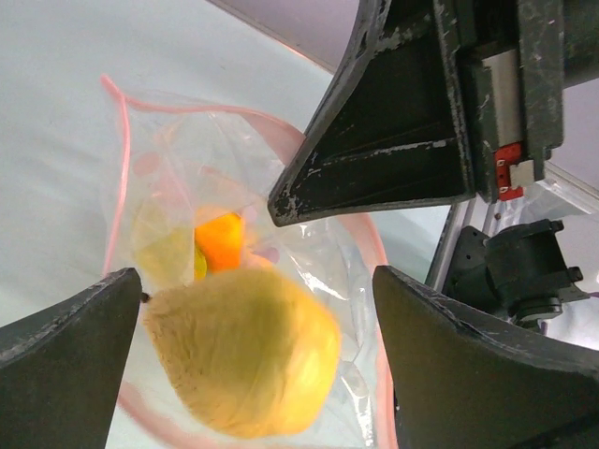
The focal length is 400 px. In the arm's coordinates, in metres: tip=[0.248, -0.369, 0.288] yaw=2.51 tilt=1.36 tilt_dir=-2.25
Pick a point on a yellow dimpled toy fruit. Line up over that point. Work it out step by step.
Yellow dimpled toy fruit: pixel (244, 332)
Spot straight below the gripper: (196, 376)
Error right in the picture: about 0.000 m
Error up in the picture: about -0.016 m (measured in the arm's xy plane; from this camera angle, the point appears above the landing spot)
Picture right, in the arm's axes = (cos(yaw), sin(yaw)) = (cos(2.51), sin(2.51)) = (-0.807, 0.590)
Picture up, in the arm's axes = (-sin(yaw), cos(yaw)) = (-0.590, -0.807)
Move = error right * picture right + error up * picture up = 0.000 * (-0.807, 0.590) + (-0.016) * (-0.590, -0.807) = (0.009, 0.013) m
Target = tip + move = (0.248, -0.369) + (0.009, 0.013) = (0.257, -0.356) m
Length of the move = sqrt(0.009^2 + 0.013^2) = 0.016 m
Lined up to begin with (within 0.02 m)? 0.016 < 0.02, so yes
